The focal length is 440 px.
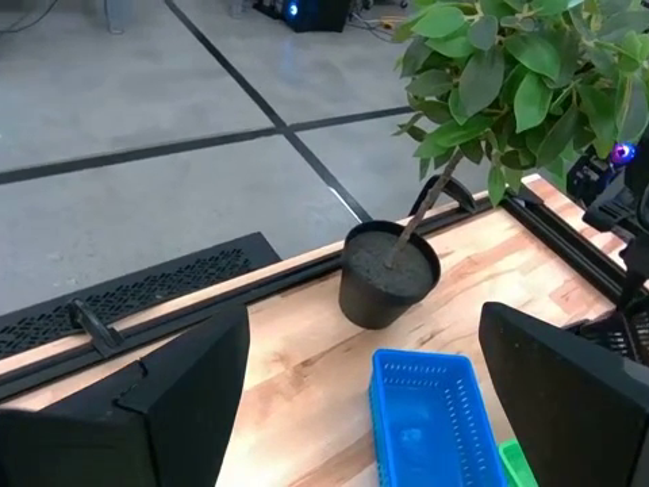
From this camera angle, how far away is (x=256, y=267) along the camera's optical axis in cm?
92.8

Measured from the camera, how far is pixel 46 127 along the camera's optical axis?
1963 millimetres

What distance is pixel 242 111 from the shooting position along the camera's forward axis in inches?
96.06

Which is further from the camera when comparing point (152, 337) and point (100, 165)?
point (100, 165)

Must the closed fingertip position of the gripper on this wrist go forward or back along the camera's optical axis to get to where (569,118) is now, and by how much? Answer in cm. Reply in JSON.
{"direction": "forward", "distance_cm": 18.2}

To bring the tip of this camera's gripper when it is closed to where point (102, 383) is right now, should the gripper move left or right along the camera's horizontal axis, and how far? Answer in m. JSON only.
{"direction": "left", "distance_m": 0.044}

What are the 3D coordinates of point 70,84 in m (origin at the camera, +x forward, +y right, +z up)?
(2.232, -1.299, 0.814)

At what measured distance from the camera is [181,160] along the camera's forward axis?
2.029 m

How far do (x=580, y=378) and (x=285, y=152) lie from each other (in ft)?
7.441

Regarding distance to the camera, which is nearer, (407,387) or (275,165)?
(407,387)

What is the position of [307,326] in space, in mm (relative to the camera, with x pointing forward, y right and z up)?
(536, -21, -102)

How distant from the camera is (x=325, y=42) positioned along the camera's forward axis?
3.383 metres

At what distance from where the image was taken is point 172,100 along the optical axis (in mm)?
2349

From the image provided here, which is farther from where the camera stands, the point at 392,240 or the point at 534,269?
the point at 534,269

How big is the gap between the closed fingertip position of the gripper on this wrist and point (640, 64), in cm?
25.4

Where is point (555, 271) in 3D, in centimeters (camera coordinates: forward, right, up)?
(73.5, 38.9, -4.7)

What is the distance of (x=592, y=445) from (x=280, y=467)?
0.404 meters

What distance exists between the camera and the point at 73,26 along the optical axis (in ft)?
8.697

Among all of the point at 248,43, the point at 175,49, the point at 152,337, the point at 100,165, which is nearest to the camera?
the point at 152,337

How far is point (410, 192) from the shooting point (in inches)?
89.67

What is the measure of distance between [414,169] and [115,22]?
2083 mm

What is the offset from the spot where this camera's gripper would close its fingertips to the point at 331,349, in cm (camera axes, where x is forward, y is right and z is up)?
(41.4, -0.1, -10.7)

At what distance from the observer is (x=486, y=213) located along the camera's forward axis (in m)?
0.804

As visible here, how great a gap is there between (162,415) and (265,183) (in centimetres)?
203.3

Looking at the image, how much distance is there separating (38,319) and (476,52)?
77.7 cm

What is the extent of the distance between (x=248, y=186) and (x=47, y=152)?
856 millimetres

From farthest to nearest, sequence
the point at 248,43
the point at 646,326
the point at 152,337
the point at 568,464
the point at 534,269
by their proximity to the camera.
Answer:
1. the point at 248,43
2. the point at 534,269
3. the point at 646,326
4. the point at 152,337
5. the point at 568,464
